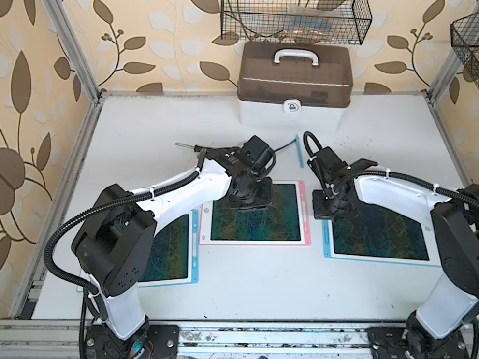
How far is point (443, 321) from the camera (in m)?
0.601
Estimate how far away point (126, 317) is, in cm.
60.4
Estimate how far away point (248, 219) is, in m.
0.943
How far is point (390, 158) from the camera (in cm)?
107.1
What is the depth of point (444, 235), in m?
0.486
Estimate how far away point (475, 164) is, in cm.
106.5
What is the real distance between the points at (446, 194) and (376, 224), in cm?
44.0
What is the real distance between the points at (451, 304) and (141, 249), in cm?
48.8
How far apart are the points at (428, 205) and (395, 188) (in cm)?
7.4
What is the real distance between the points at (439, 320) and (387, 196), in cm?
23.1
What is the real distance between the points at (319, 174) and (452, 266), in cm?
30.9
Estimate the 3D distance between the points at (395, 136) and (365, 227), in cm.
34.4
